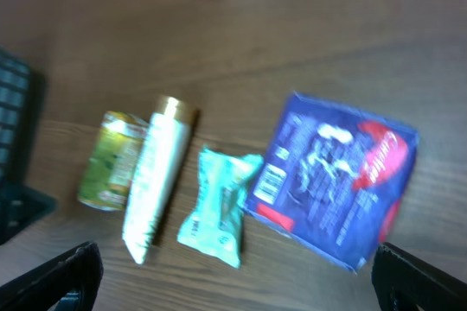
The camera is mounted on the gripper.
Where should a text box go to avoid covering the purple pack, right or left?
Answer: Left
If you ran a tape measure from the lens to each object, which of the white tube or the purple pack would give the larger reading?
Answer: The white tube
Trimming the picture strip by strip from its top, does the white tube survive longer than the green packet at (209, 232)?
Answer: No
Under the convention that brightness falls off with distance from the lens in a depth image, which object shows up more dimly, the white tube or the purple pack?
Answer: The white tube
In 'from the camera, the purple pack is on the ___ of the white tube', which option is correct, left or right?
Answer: Right
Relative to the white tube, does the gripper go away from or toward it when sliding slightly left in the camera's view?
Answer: Toward
